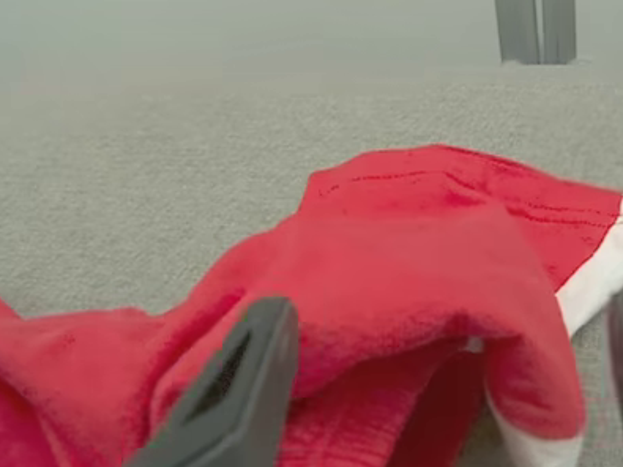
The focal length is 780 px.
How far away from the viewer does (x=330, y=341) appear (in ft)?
0.518

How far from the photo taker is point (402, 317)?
0.522ft

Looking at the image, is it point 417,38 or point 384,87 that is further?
point 417,38

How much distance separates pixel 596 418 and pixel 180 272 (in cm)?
17.1

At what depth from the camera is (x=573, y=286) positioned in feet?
0.791

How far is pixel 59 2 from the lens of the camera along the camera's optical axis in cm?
95.4

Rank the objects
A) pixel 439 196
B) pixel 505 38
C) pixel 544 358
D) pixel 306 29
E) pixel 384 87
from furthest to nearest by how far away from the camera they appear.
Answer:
pixel 306 29, pixel 505 38, pixel 384 87, pixel 439 196, pixel 544 358

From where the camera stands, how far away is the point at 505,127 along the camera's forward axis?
0.358 meters

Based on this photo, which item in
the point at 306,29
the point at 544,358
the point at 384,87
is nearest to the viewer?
the point at 544,358

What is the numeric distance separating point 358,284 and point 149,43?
81.8cm

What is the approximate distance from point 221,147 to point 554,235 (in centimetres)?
19.6

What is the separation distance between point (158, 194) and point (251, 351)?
283 mm

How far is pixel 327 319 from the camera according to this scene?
16.0 centimetres

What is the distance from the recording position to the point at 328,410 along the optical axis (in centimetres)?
16.6

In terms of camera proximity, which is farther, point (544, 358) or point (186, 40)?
point (186, 40)

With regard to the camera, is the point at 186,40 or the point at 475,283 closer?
the point at 475,283

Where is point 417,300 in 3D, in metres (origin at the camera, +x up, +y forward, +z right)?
(-0.014, 0.162, 0.022)

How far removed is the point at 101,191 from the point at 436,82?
7.15 inches

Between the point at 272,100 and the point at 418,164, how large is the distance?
17.0 cm

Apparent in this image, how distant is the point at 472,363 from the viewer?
192mm

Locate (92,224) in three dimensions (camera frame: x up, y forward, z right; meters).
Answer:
(0.004, 0.363, -0.096)

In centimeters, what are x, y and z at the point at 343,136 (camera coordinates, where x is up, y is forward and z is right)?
(4.7, 38.3, 1.6)

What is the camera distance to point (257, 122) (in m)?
0.424
